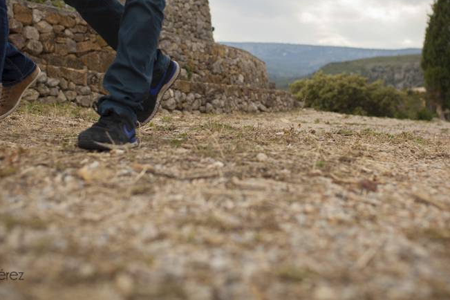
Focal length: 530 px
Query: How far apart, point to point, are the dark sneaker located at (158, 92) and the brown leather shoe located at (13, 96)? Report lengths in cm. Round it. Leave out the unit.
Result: 54
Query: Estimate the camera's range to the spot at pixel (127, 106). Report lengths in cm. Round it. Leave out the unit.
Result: 166
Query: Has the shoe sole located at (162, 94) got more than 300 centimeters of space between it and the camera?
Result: No
